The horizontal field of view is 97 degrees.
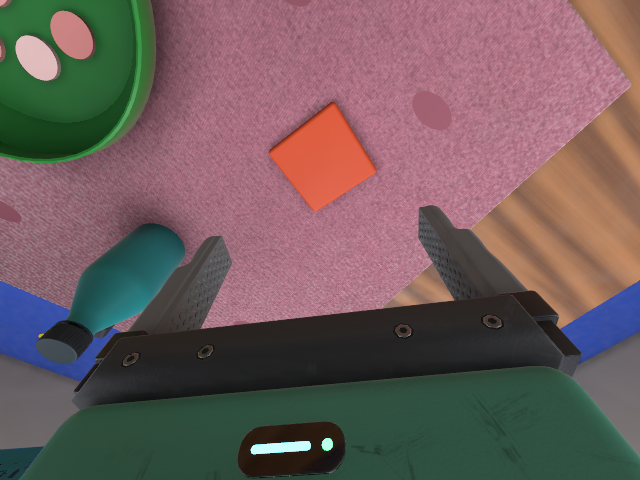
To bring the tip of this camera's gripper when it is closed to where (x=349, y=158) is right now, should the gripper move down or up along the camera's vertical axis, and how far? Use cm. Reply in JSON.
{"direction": "up", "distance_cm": 8.6}

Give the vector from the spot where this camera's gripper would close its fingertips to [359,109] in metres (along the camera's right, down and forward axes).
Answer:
(0.040, -0.131, 0.126)

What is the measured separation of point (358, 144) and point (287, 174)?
84mm

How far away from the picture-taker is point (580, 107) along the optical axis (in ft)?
0.941

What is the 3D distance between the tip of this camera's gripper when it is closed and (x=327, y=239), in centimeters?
20.4

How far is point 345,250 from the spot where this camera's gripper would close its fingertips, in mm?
214

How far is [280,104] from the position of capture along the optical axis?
0.952ft

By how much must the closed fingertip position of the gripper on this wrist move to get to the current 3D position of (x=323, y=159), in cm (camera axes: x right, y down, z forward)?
(0.4, -8.5, 14.5)

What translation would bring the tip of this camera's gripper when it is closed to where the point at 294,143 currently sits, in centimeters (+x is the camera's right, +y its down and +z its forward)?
(-2.7, -10.0, 13.7)

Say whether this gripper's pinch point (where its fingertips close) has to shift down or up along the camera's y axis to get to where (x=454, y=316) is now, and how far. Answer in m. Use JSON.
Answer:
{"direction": "down", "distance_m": 0.021}

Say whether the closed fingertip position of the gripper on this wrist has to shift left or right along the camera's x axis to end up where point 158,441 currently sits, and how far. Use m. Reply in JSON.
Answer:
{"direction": "left", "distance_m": 0.031}

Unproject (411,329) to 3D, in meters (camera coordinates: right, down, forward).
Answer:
(0.022, 0.022, 0.069)

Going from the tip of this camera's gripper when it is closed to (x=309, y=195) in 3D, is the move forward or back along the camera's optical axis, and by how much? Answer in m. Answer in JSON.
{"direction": "forward", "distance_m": 0.166}

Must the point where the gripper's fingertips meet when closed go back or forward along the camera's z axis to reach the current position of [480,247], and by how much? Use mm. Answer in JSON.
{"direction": "back", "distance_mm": 51}

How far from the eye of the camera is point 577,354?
7.1 centimetres

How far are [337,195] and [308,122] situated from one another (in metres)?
0.085

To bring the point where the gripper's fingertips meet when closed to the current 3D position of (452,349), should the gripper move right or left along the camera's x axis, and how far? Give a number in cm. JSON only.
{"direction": "right", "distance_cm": 2.9}

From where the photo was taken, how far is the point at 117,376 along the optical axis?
7.2 centimetres

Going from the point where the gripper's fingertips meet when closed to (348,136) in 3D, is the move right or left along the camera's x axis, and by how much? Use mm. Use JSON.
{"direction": "right", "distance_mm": 30}

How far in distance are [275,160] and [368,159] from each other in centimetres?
10.1
